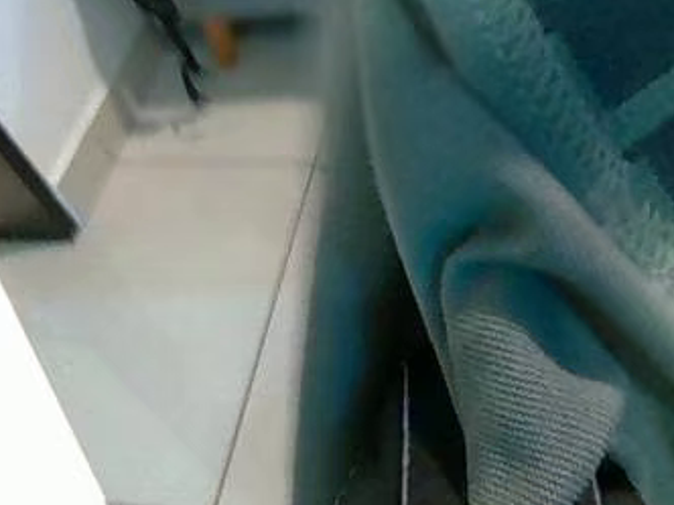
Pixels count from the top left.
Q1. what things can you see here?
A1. a teal-blue piece of fabric, a tiled floor, a white wall with a baseboard, a dark cable-like thing and a small orange-brown object.

Q2. What is the Euclidean distance between the garment at pixel (618,110) and the surface at (638,372)? Use a full sentence.
A2. The straight-line distance between the garment at pixel (618,110) and the surface at (638,372) is 0.028 m.

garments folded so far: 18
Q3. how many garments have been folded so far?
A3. 18 garments

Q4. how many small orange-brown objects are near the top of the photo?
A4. there's one.

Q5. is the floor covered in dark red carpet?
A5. no, the floor is pale tile.

